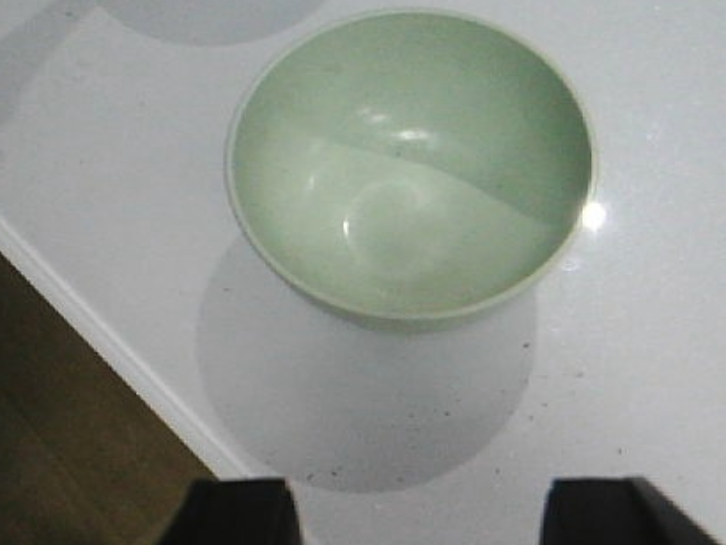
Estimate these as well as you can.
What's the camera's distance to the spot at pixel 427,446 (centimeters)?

32.8 cm

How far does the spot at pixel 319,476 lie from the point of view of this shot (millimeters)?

324 mm

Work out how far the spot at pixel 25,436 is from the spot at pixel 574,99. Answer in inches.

39.3 in

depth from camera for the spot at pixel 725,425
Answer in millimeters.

328 mm

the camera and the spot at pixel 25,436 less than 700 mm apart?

no

